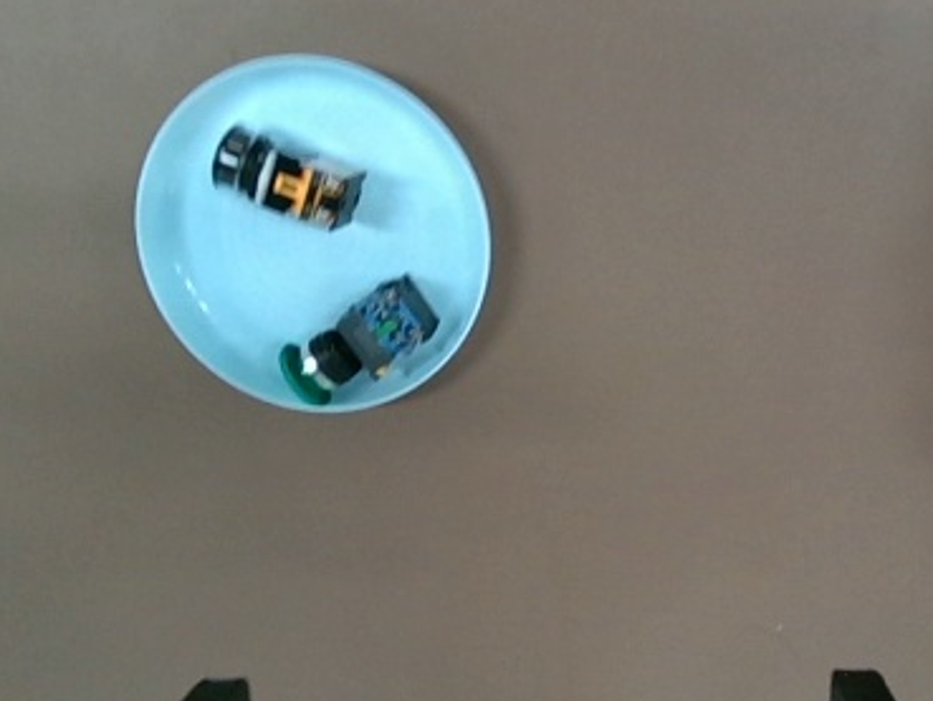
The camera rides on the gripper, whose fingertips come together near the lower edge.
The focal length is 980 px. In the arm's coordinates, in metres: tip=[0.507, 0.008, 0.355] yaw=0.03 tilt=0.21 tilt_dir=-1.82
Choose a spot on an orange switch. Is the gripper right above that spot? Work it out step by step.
Orange switch: at (286, 183)
Going straight down, the gripper lands at: (630, 239)
Offset right in the picture: about -0.165 m
Offset up in the picture: about 0.037 m
Picture right, in the arm's axes = (cos(yaw), sin(yaw)) = (cos(0.03), sin(0.03)) = (1.000, 0.030)
Picture up, in the arm's axes = (-sin(yaw), cos(yaw)) = (-0.030, 1.000)
Move = offset right * picture right + offset up * picture up = -0.165 * (1.000, 0.030) + 0.037 * (-0.030, 1.000) = (-0.166, 0.032) m
Goal = tip + move = (0.507, 0.008) + (-0.166, 0.032) = (0.341, 0.040) m
Length of the move = sqrt((-0.166)^2 + 0.032^2) = 0.169 m
Lined up (within 0.02 m)? 0.169 >= 0.02, so no
